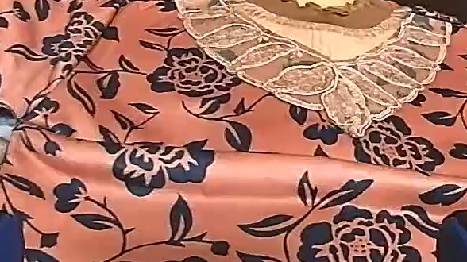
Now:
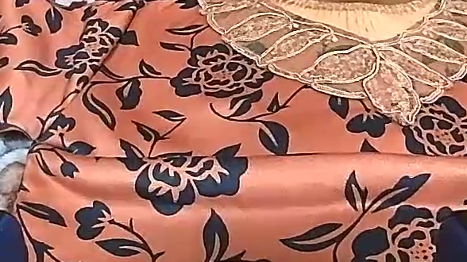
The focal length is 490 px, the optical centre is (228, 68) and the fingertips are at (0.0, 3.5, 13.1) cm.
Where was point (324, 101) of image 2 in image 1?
[285, 109]
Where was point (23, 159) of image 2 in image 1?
[7, 135]
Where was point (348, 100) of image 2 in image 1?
[306, 110]
